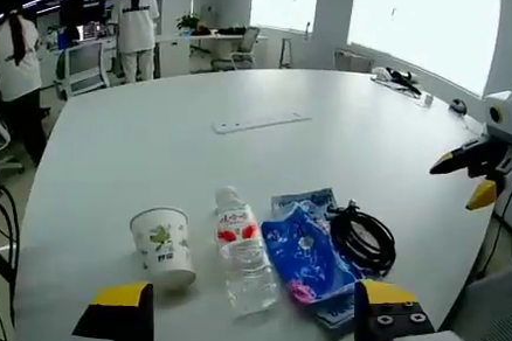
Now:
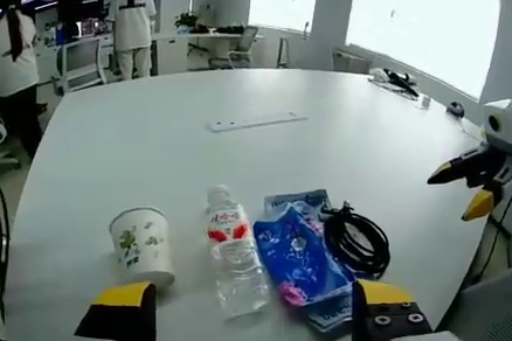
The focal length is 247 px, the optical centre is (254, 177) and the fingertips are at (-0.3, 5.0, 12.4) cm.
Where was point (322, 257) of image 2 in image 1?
[329, 255]
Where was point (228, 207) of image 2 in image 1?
[236, 207]
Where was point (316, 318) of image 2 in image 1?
[324, 315]
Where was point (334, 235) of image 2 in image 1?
[341, 233]
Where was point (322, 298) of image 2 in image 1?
[330, 295]
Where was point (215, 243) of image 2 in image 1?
[224, 243]
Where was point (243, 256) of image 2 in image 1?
[253, 255]
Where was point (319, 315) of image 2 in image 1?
[328, 312]
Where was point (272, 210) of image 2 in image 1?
[280, 210]
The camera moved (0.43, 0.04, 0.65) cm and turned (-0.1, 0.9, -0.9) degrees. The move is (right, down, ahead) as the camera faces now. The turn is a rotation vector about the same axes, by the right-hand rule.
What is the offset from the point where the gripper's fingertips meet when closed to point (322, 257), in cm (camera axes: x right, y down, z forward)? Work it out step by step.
Match in image 1: (329, 255)
Lens distortion: small
Corrected for the turn = (329, 255) rotated by (0.1, -0.9, 0.9) degrees = (324, 255)
Parallax in x = 324 − 322 = 2 px, too small to triangulate
Depth ≈ 26.8 cm
Right of the camera ≈ 7.8 cm
Down from the camera ≈ 9.2 cm
Offset = (right, down, depth) − fingertips = (7.8, 9.2, 26.8) − (-0.3, 5.0, 12.4) = (8.1, 4.2, 14.4) cm
Between the fingers? no
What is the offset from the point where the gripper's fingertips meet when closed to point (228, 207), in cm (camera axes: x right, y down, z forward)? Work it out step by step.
Match in image 1: (236, 207)
Lens distortion: small
Corrected for the turn = (236, 207) rotated by (0.1, -0.9, 0.9) degrees = (232, 206)
Parallax in x = 232 − 228 = 4 px, too small to triangulate
Depth ≈ 29.2 cm
Right of the camera = (x − centre x) × depth / focal length = (228 − 254) × 29.2 / 247 = -3.1 cm
Down from the camera = (y − centre y) × depth / focal length = (207 − 177) × 29.2 / 247 = 3.5 cm
Offset = (right, down, depth) − fingertips = (-3.1, 3.5, 29.2) − (-0.3, 5.0, 12.4) = (-2.8, -1.5, 16.8) cm
Between the fingers? no
